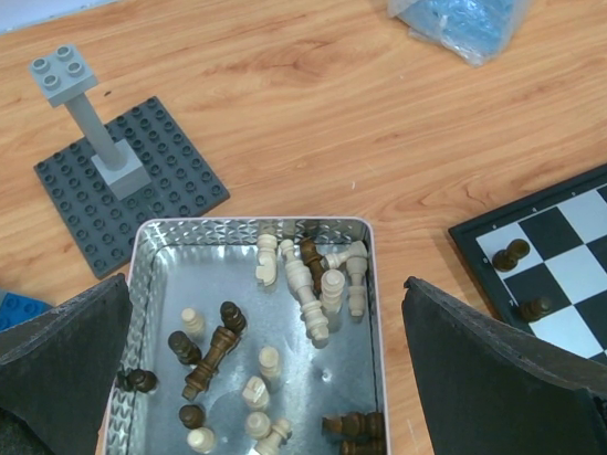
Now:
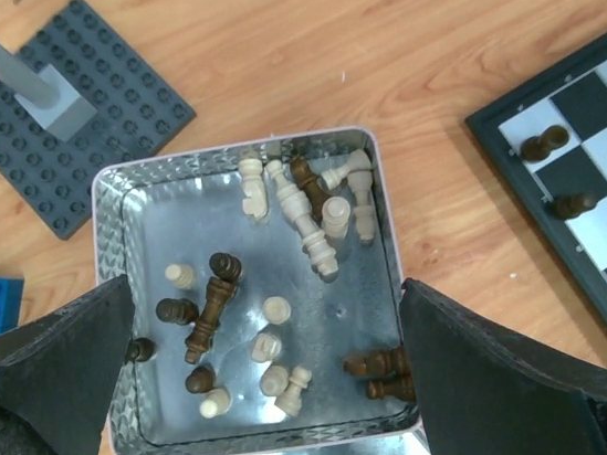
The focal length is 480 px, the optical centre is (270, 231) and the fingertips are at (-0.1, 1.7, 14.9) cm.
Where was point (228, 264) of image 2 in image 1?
[236, 313]
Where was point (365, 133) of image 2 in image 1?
[365, 225]
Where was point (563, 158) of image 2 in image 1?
[528, 271]
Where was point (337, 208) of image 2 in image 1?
[334, 278]
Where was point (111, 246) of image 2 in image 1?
[138, 287]
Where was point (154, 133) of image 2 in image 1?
[192, 204]
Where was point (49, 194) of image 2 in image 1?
[96, 239]
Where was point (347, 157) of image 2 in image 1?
[348, 246]
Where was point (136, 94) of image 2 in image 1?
[184, 173]
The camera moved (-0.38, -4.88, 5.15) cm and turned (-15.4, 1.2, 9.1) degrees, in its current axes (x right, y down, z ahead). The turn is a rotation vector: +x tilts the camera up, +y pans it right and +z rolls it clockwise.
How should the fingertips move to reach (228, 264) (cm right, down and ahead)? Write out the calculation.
Same point in image 1: (236, 313)
Lens distortion: small
With the camera's turn undone = (236, 313) rotated by (15.4, -1.2, -9.1) degrees = (229, 189)
Disparity in y = 189 - 264 = -75 px
Pixels from centre = 189 - 231 = -42 px
Depth = (focal length × move down - pixels from centre × move ahead) / disparity = (480 × (-4.88) - (-42) × 5.15) / (-75) = (-2342.4 - (-216.3)) / (-75) = -2126.1 / (-75) = 28.3 cm
Right of the camera = (x - centre x) × depth / focal length = (228 - 270) × 28.3 / 480 = -2.5 cm
Down from the camera = (y - centre y) × depth / focal length = (264 - 231) × 28.3 / 480 = 1.9 cm
Offset = (right, down, depth) - fingertips = (-2.5, 1.9, 28.3) - (-0.1, 1.7, 14.9) = (-2.4, 0.2, 13.4) cm
Between the fingers? no
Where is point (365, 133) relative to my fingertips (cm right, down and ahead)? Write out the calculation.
Same point in image 1: (365, 225)
Lens distortion: small
With the camera's turn undone = (365, 225) rotated by (15.4, -1.2, -9.1) degrees = (346, 78)
Disparity in y = 78 - 133 = -55 px
Pixels from centre = 78 - 231 = -153 px
Depth = (focal length × move down - pixels from centre × move ahead) / disparity = (480 × (-4.88) - (-153) × 5.15) / (-55) = (-2342.4 - (-787.95)) / (-55) = -1554.45 / (-55) = 28.3 cm
Right of the camera = (x - centre x) × depth / focal length = (365 - 270) × 28.3 / 480 = 5.6 cm
Down from the camera = (y - centre y) × depth / focal length = (133 - 231) × 28.3 / 480 = -5.8 cm
Offset = (right, down, depth) - fingertips = (5.6, -5.8, 28.3) - (-0.1, 1.7, 14.9) = (5.7, -7.5, 13.4) cm
Between the fingers? no
